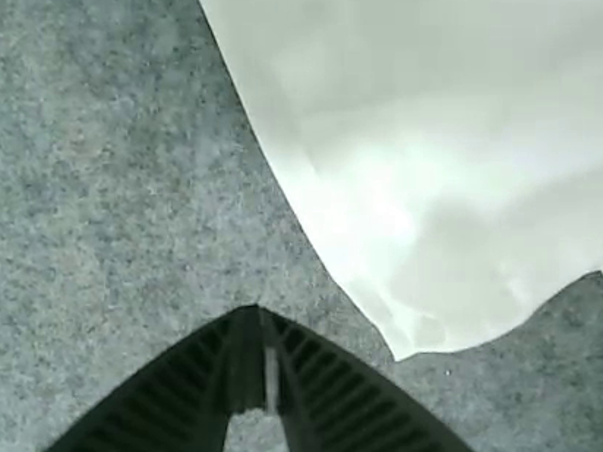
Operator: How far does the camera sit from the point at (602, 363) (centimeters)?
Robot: 18.9 centimeters
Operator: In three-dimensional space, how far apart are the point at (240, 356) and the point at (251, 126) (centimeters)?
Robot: 6.1 centimeters
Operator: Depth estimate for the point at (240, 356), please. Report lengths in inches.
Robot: 4.6 inches
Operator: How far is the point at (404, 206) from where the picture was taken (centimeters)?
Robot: 16.5 centimeters
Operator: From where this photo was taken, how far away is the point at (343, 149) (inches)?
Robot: 6.2 inches
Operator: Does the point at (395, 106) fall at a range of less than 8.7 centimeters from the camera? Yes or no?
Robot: No
